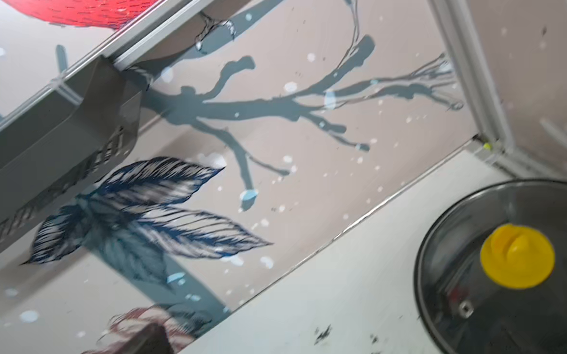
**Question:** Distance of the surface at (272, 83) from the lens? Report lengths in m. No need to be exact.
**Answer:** roughly 0.49 m

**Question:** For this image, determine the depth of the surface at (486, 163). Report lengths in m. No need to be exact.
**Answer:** roughly 0.48 m

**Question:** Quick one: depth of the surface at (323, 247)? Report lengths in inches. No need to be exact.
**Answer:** roughly 24 in

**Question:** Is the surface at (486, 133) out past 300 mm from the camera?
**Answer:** yes

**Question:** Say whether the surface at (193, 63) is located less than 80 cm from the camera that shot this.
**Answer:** yes

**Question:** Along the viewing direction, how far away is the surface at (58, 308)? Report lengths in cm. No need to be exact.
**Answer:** roughly 62 cm

